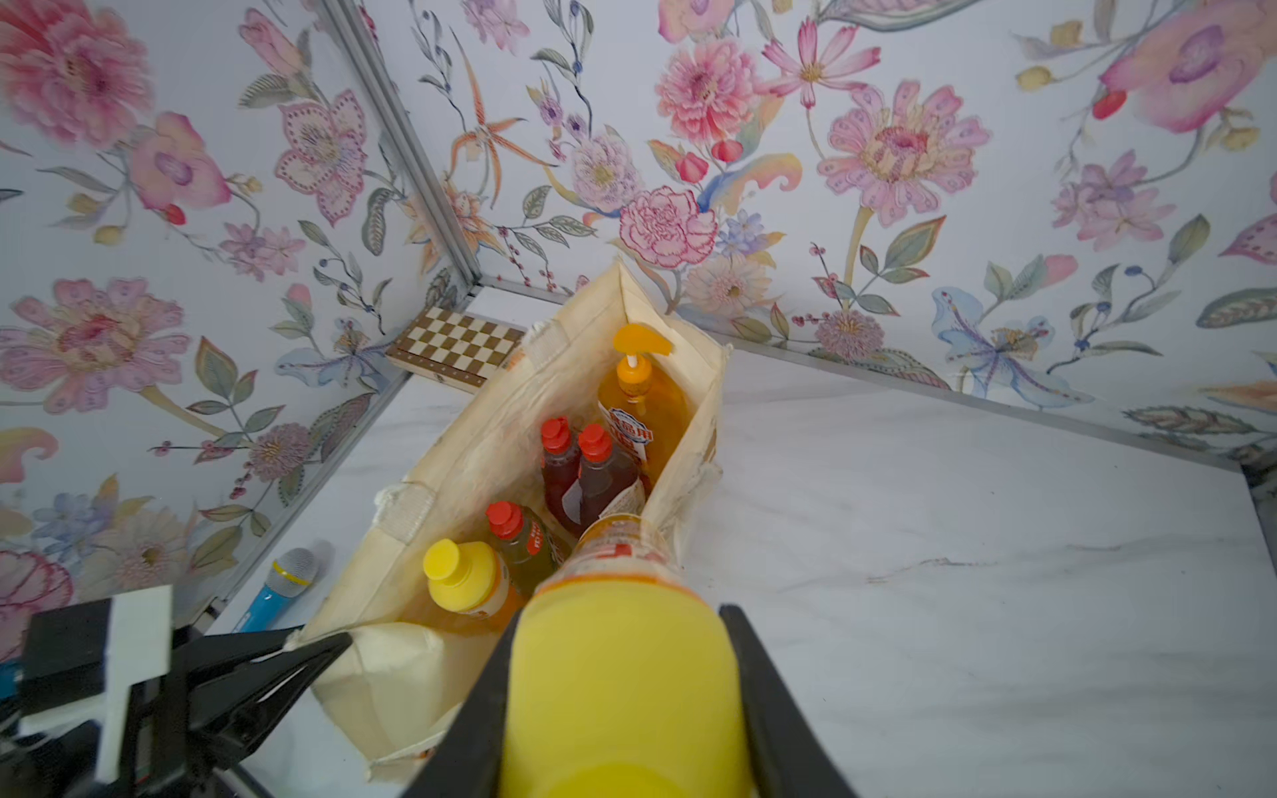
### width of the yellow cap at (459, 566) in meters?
0.056 metres

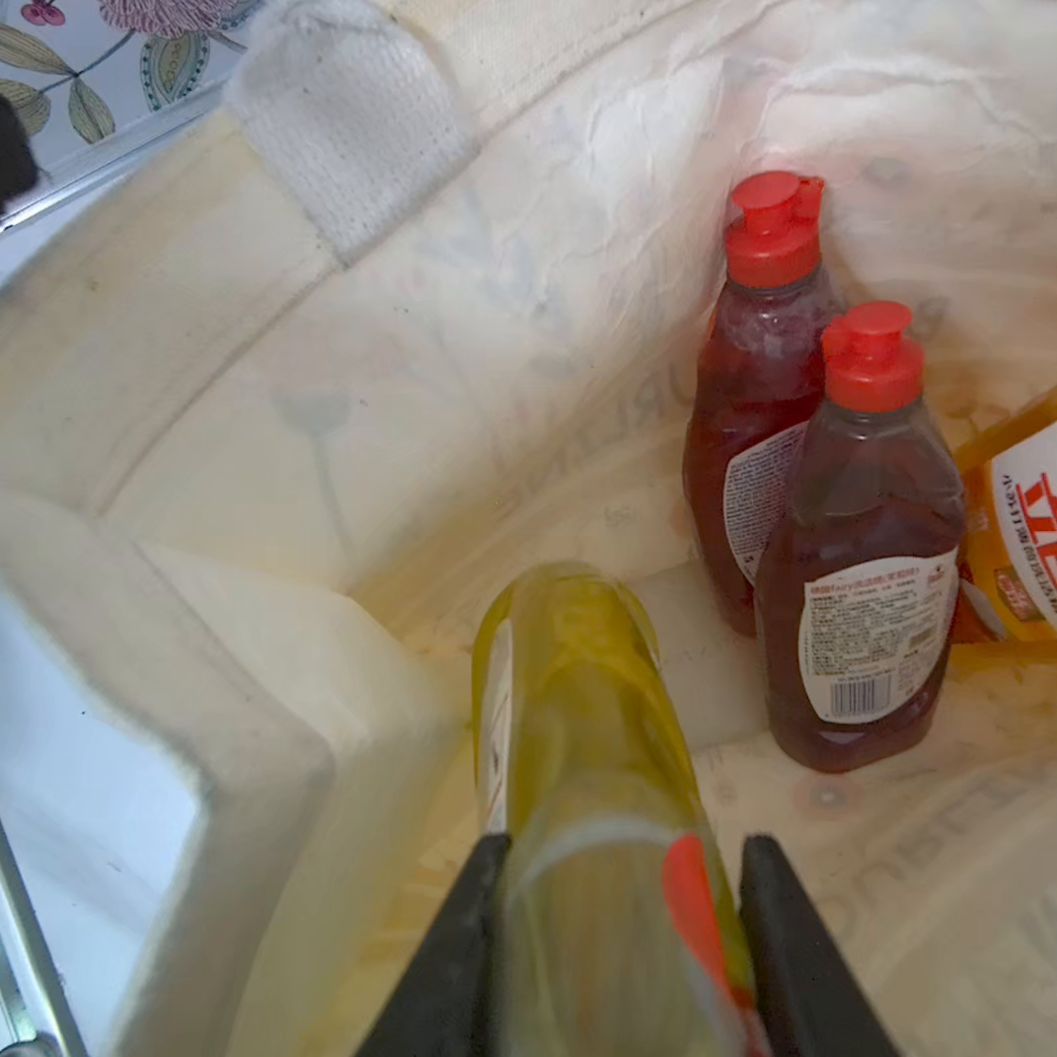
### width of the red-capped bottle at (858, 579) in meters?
0.064 metres

